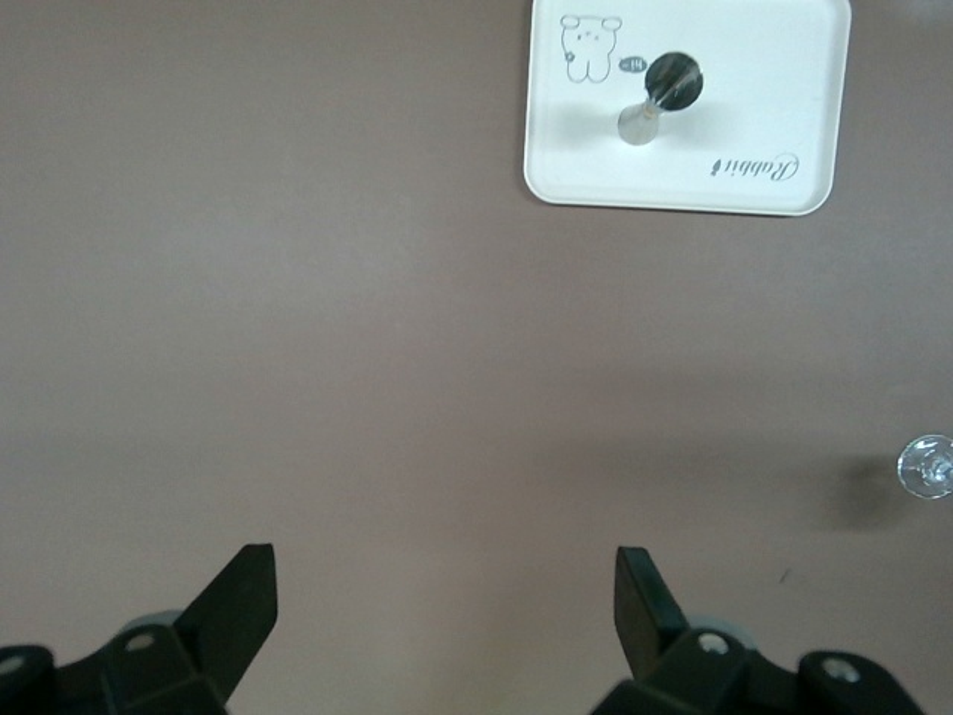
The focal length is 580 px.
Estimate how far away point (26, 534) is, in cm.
63.3
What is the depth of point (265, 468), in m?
0.621
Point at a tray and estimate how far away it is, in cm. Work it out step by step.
Pixel: (743, 151)
Opposite edges: (527, 93), (840, 110)
Size in the image = sqrt((840 - 527)^2 + (110 - 93)^2) = 313 px
Physical size ≈ 31.2 cm
Depth = focal length * physical size / size in the image = 580 * 31.2 / 313 = 57.8 cm
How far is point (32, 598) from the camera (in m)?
0.641
